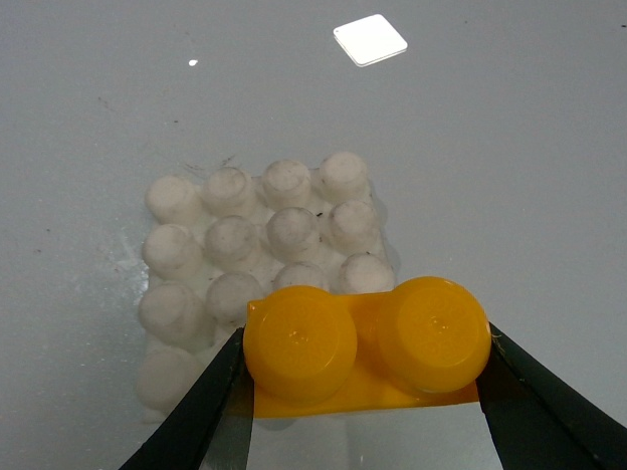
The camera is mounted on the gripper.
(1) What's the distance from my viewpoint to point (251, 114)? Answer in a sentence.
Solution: It's about 28.2 cm away.
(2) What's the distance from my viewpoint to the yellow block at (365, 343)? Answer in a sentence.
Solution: It's about 9.4 cm away.
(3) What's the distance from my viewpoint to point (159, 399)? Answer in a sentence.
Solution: It's about 14.8 cm away.
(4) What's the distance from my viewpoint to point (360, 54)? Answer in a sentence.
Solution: It's about 30.8 cm away.
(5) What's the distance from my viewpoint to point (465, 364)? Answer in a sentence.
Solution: It's about 8.1 cm away.
